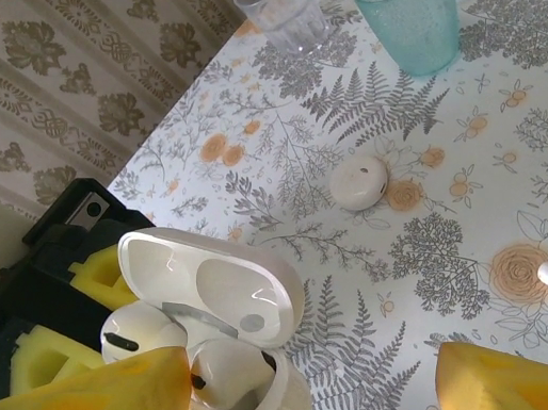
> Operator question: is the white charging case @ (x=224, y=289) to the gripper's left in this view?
yes
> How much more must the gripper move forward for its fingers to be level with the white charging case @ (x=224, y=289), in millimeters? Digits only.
13
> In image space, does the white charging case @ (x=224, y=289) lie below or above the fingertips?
above
